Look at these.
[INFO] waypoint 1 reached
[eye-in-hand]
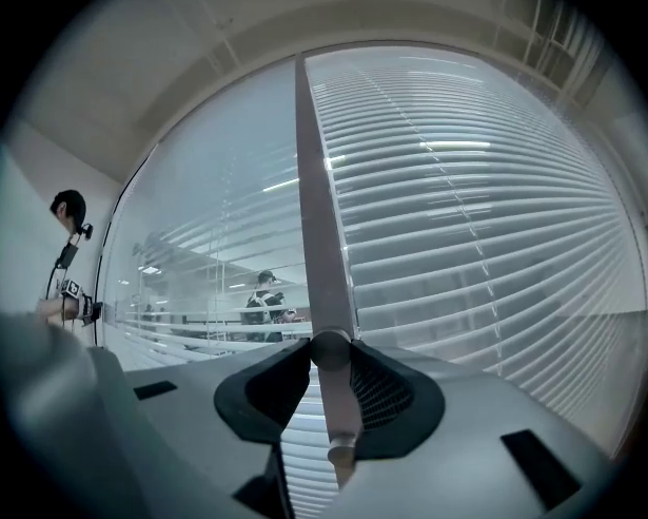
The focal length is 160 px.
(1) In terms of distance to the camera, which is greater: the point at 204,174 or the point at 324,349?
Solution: That would be the point at 204,174.
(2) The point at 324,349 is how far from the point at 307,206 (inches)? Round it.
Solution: That's roughly 5 in.
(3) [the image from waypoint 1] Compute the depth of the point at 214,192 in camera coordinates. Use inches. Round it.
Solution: It's roughly 9 in from the lens.
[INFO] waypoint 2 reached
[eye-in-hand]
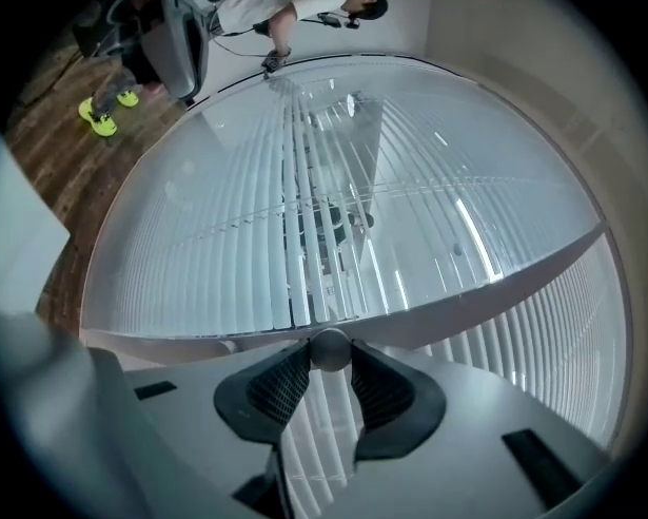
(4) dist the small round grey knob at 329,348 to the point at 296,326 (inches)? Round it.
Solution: That's roughly 2 in.
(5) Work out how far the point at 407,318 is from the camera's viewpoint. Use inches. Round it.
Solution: The point at 407,318 sits about 5 in away.
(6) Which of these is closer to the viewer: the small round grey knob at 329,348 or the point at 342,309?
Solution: I'd say the small round grey knob at 329,348.
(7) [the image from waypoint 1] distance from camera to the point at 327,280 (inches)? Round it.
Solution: Roughly 5 in from the viewpoint.
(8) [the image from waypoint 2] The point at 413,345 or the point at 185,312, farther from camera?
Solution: The point at 185,312 is deeper.
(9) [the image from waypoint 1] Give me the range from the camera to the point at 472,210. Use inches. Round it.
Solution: About 5 in.
